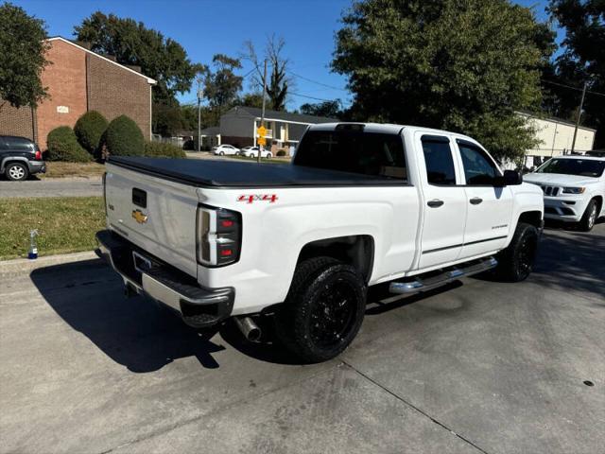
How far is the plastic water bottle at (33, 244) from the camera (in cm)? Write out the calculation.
Opposite edges: (32, 229), (32, 259)
True size ≈ 37.1 cm
Size in pixels = 259 - 229 = 30 px
Focal length ≈ 460 px
Depth = focal length × true size / size in pixels = 460 × 37.1 / 30 = 568.9 cm
